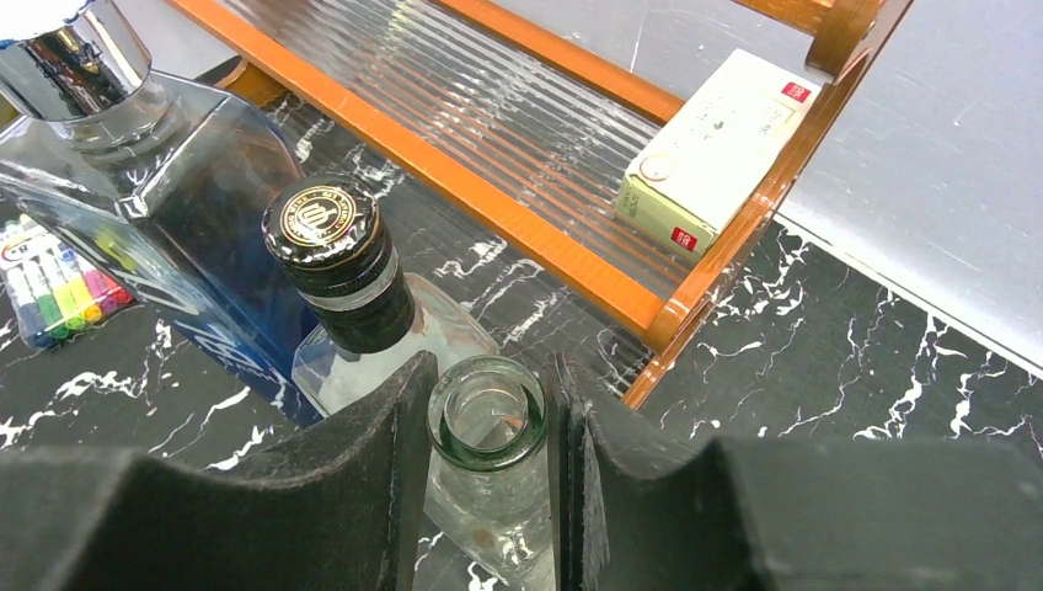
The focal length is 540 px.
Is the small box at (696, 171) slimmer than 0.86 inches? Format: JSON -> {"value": false}
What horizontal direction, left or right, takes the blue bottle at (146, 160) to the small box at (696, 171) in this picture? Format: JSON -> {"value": "right"}
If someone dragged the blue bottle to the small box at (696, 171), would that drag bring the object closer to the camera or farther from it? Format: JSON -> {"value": "farther"}
